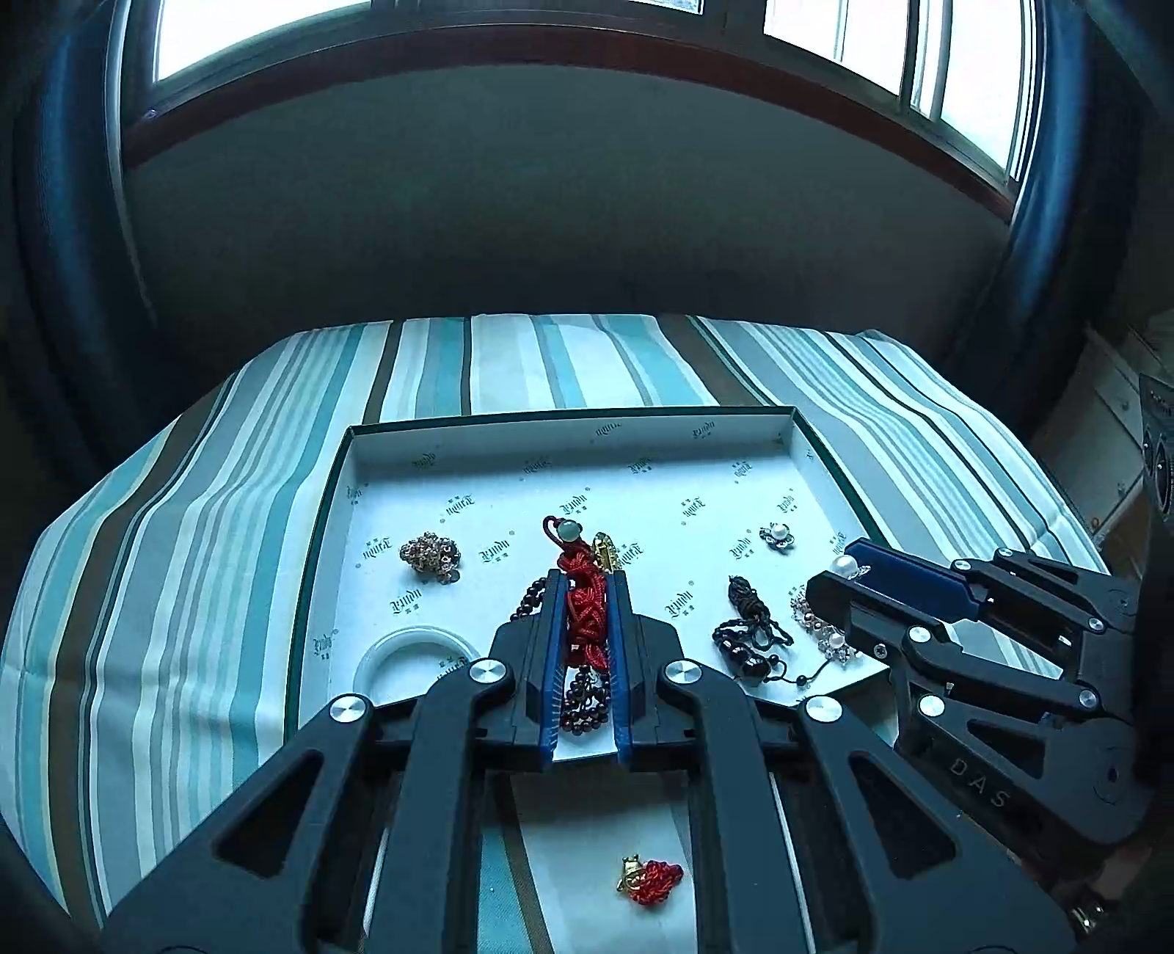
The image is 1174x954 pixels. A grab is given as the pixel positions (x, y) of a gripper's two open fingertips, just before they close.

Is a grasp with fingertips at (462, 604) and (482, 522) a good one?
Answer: No

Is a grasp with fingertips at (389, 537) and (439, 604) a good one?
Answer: Yes

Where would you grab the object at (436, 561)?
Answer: [[421, 589], [446, 527]]

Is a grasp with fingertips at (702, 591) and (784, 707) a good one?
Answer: No

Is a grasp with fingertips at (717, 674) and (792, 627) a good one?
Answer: Yes

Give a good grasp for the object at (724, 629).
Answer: [[708, 669], [776, 608]]

